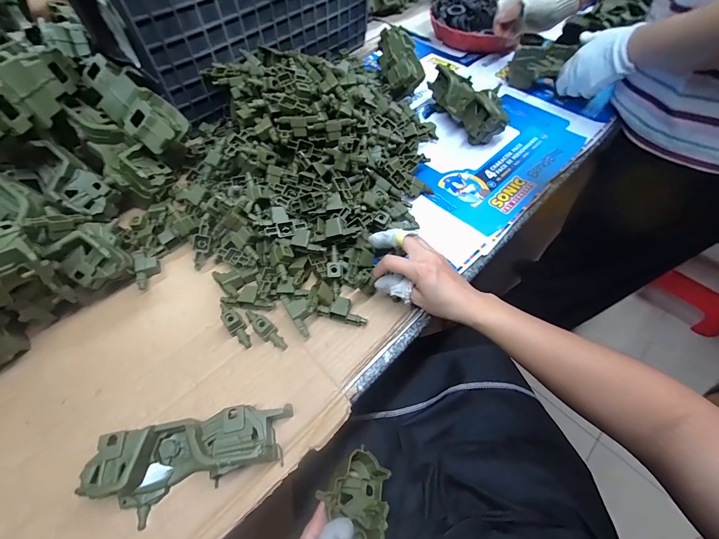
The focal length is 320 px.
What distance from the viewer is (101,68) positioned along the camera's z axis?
45.6 cm

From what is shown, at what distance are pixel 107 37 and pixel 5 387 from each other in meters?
0.495

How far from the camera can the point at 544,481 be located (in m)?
0.395

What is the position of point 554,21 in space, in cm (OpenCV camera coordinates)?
(36.5, -46.4, 59.1)

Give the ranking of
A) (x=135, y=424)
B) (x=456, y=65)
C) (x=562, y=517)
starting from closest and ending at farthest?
(x=135, y=424), (x=562, y=517), (x=456, y=65)

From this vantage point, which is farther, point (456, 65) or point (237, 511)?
point (456, 65)

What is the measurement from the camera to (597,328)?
4.678ft

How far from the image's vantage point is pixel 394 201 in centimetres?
47.4

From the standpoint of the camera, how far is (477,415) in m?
0.456

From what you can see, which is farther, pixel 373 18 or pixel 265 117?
pixel 373 18

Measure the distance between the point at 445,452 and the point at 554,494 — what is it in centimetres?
13.0

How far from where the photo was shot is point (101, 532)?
0.922 ft

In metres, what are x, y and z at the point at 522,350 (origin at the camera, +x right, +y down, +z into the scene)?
(0.169, 0.084, 0.327)

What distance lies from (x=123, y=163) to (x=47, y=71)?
0.451 feet

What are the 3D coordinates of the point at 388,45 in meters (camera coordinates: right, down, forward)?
(0.060, -0.453, 0.639)

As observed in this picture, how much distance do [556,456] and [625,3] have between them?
37.08 inches

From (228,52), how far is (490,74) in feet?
1.771

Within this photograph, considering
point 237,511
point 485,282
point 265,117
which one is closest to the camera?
point 237,511

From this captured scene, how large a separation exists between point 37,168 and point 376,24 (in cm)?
78.9

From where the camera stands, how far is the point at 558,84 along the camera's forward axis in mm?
598

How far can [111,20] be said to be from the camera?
442 mm

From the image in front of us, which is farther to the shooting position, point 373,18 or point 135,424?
point 373,18

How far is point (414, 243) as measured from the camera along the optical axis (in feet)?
1.185
